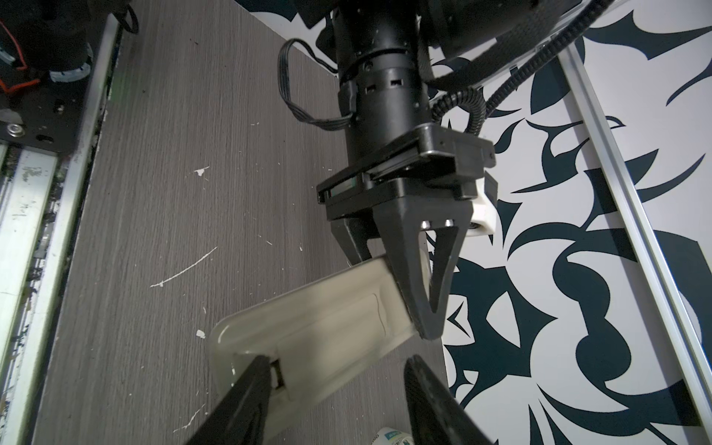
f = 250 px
The approach depth from the fingertips to the remote control located at (315, 327) is about 18 millimetres.
The TCP must translate sideways to align with the remote control located at (315, 327), by 9 millimetres to the left.
